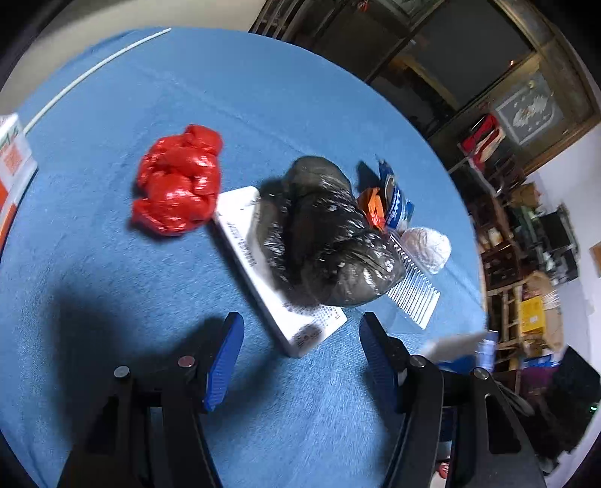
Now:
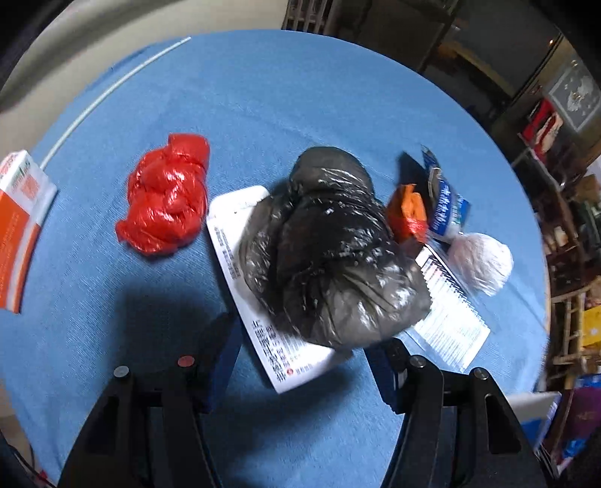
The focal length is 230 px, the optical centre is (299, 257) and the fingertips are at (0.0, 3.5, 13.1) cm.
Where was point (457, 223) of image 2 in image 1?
[405, 220]
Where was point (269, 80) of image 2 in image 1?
[249, 87]
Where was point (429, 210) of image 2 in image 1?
[385, 208]
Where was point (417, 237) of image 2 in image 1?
[379, 229]
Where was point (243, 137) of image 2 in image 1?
[233, 138]
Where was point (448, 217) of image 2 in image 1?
[399, 214]
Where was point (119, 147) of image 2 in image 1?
[110, 129]
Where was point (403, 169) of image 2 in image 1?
[361, 175]
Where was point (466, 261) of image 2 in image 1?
[414, 248]
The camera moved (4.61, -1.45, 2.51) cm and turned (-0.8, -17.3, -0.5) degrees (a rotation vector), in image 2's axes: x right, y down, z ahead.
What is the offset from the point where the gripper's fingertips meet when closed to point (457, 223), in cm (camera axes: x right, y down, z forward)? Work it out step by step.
In image 1: (405, 220)
Lens distortion: too large to triangulate
Estimated depth ≈ 15.7 cm
Right of the camera ≈ 13.0 cm
Down from the camera ≈ -2.8 cm
Offset = (right, down, depth) - fingertips = (13.0, -2.8, 15.7) - (0.0, 3.5, 13.1) = (13.0, -6.3, 2.6) cm
Is that point where the fingertips would close? no
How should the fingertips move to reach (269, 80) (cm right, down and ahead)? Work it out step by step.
In image 1: (249, 87)
Lens distortion: too large to triangulate
Estimated depth ≈ 20.9 cm
Right of the camera ≈ -3.5 cm
Down from the camera ≈ -20.7 cm
Offset = (right, down, depth) - fingertips = (-3.5, -20.7, 20.9) - (0.0, 3.5, 13.1) = (-3.5, -24.2, 7.8) cm
Is that point where the fingertips would close? no
